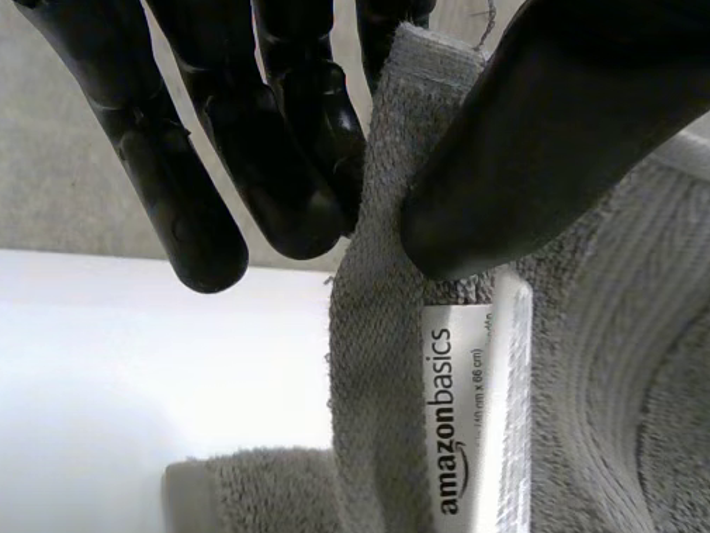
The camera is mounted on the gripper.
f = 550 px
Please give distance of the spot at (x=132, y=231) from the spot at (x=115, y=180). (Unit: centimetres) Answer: Approx. 5.4cm
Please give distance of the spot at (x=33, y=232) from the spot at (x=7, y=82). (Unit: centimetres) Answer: Approx. 13.9cm
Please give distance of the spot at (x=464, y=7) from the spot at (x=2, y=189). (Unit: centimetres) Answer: Approx. 53.1cm
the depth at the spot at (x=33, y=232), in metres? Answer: Approx. 0.547m
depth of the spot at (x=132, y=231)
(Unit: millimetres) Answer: Approx. 580mm
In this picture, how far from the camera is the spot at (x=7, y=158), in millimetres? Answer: Approx. 524mm
